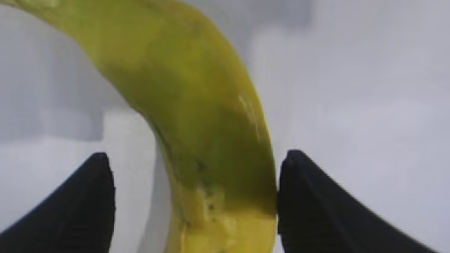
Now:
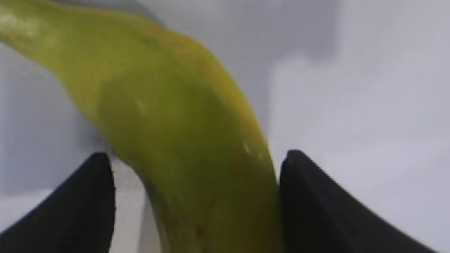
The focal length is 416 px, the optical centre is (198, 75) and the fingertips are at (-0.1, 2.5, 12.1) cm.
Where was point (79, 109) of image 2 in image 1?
[97, 68]
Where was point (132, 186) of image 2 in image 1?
[144, 130]
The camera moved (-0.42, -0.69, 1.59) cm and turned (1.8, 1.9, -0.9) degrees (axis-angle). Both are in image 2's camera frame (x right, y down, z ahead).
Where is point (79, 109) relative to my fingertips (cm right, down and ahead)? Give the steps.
In image 1: (97, 68)
Lens distortion: small
With the camera's turn undone = (97, 68) rotated by (-1.8, -1.9, 0.9) degrees = (82, 79)
Disparity in y = 79 - 109 = -30 px
Pixels from centre = 79 - 75 = 4 px
Depth = (focal length * move down - pixels from centre * move ahead) / disparity = (416 * (-0.69) - 4 * 1.59) / (-30) = (-287.04 - 6.36) / (-30) = -293.4 / (-30) = 9.8 cm
Right of the camera = (x - centre x) * depth / focal length = (79 - 198) * 9.8 / 416 = -2.8 cm
Down from the camera = (y - centre y) * depth / focal length = (109 - 75) * 9.8 / 416 = 0.8 cm
From the fingertips = (right, down, depth) - fingertips = (-2.8, 0.8, 9.8) - (-0.1, 2.5, 12.1) = (-2.7, -1.7, -2.3) cm
Between the fingers? no
